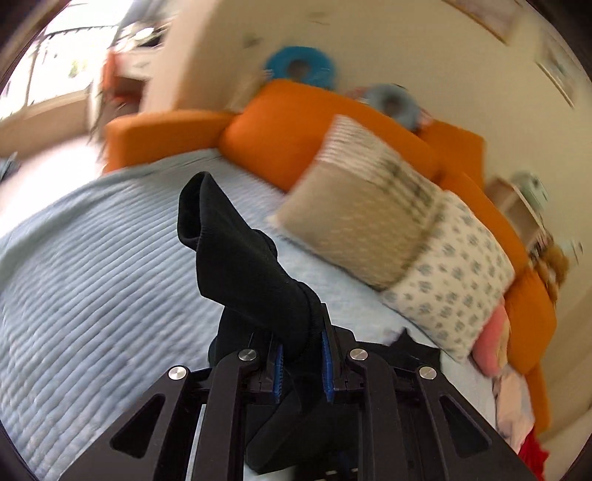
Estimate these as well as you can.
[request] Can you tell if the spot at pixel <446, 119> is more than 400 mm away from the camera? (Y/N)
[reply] Y
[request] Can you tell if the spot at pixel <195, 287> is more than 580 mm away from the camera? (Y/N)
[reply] N
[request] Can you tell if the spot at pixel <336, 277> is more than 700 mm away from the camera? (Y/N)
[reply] N
